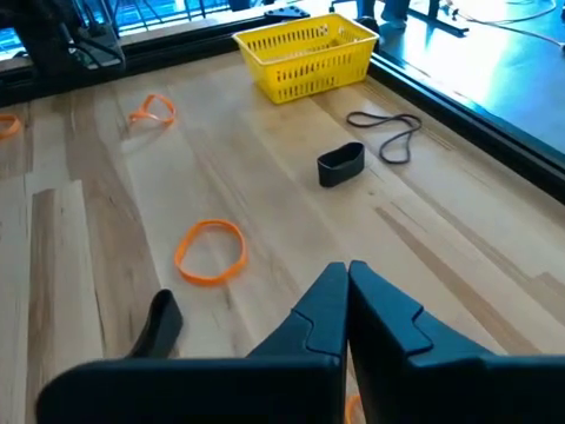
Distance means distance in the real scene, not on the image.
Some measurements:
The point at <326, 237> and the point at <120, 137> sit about 11.0 in from each other.
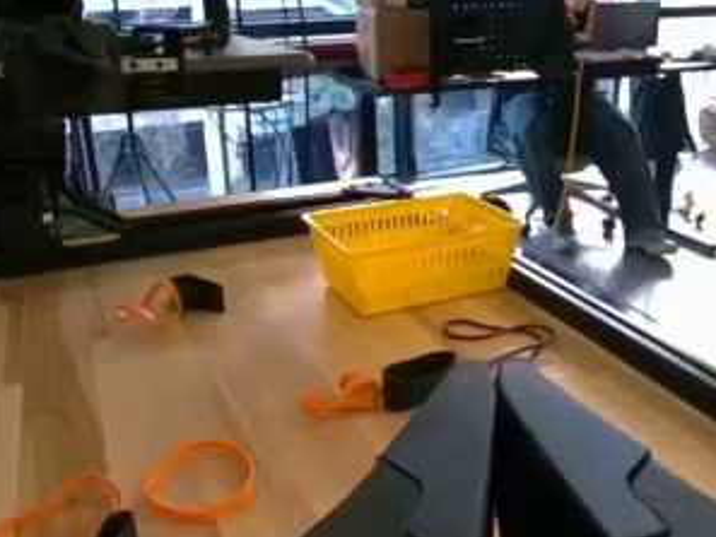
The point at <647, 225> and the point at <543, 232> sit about 16.5 in from each other.
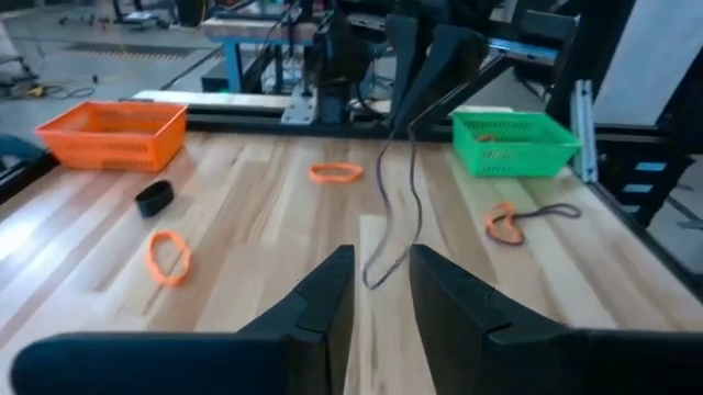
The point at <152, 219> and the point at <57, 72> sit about 170.2 in from each other.
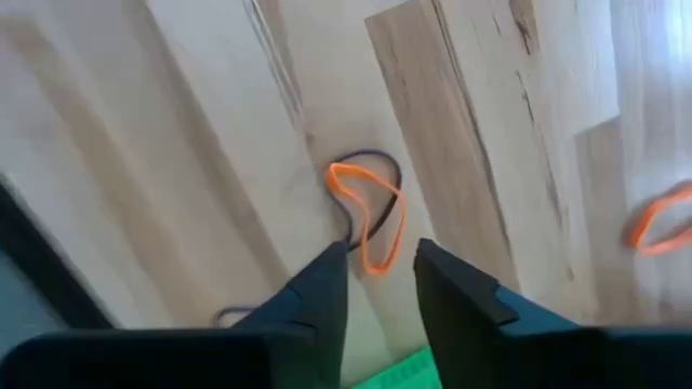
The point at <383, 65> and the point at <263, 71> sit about 2.3 in from each other.
